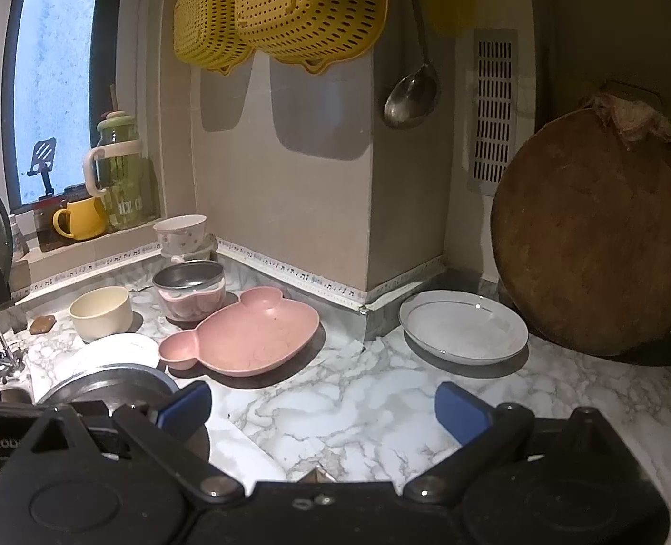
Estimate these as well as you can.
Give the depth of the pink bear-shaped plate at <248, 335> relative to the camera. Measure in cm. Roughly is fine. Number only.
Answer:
51
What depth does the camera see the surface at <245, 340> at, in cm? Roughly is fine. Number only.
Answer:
50
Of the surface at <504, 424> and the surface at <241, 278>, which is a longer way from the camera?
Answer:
surface at <241, 278>
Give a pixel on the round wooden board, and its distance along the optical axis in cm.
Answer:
<594, 233>, 40 cm
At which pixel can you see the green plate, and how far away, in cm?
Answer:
Not in view.
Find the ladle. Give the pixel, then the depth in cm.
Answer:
<411, 95>, 39 cm
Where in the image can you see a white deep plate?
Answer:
<464, 326>
